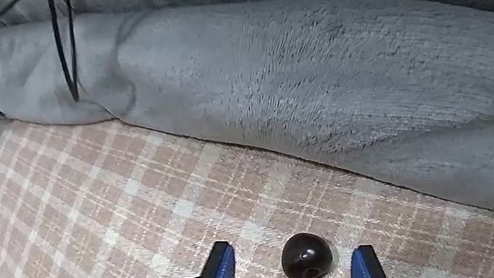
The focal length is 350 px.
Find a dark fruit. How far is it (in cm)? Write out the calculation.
Location: (308, 259)
Edge pixels: (283, 270), (329, 245)
Apparent size = sqrt((329 - 283)^2 + (270 - 245)^2) = 52 px
Physical size: about 2.4 cm
Distance from the camera = focal length * physical size / apparent size = 350 * 2.4 / 52 = 16.2 cm
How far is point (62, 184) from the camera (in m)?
0.235
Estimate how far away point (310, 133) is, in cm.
15.3
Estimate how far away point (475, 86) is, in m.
0.119
